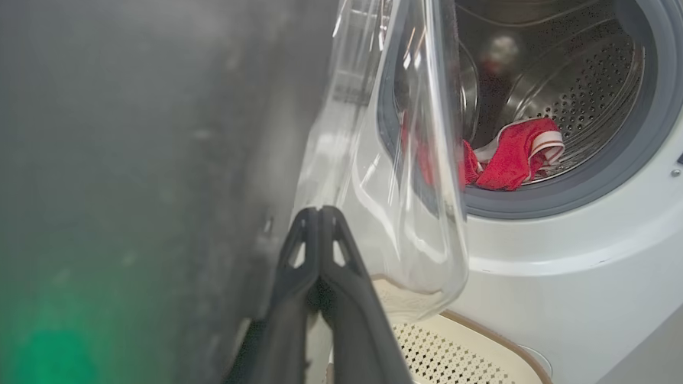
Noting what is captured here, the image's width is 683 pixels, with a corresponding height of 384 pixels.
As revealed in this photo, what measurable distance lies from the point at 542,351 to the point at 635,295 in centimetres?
16.0

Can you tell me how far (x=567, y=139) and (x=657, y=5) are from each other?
20.9 centimetres

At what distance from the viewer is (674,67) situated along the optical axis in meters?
0.37

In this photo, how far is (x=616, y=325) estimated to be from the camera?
0.52m

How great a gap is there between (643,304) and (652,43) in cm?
32.3

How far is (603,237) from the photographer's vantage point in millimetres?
483

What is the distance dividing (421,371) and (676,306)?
0.36m

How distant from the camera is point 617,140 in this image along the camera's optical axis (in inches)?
17.36

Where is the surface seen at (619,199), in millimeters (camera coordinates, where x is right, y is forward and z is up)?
(333, 457, -9)

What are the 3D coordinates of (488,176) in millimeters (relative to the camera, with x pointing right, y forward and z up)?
(212, 547, 22)

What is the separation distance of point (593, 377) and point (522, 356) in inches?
4.42

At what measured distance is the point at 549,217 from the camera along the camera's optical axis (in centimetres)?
50.0

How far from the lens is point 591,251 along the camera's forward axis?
1.626 ft

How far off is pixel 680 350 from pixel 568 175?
692 mm

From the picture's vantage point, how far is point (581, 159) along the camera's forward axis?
48.7 cm

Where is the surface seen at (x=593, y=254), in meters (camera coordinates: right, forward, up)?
(0.322, 0.493, -0.080)

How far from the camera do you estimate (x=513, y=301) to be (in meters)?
0.56

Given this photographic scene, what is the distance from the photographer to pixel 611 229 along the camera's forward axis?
47.5 centimetres
